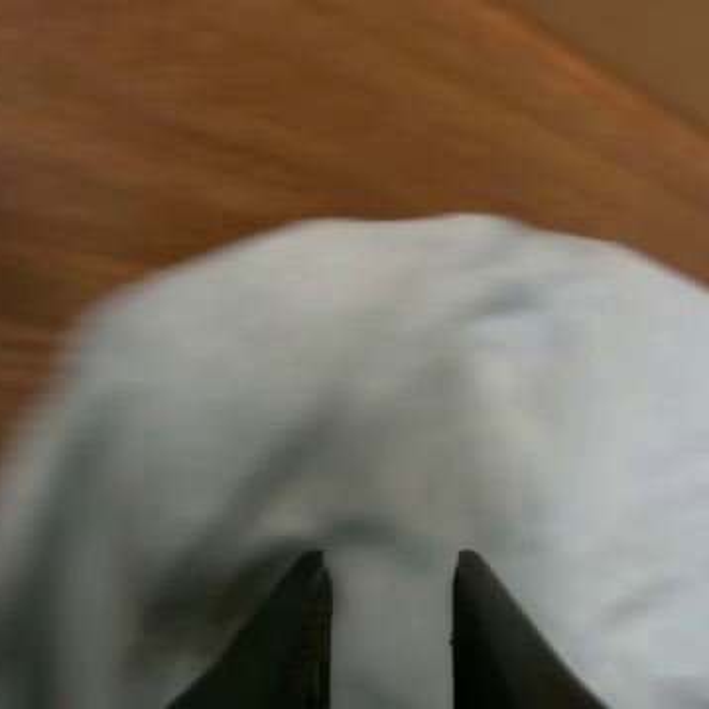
Where does the cloth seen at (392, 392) lie vertically with respect to the gripper's line of approach, according to the wrist camera? (in millimetres) up: 8
How far is the cloth from where the picture was taken? (in millimetres) Digits only. 130
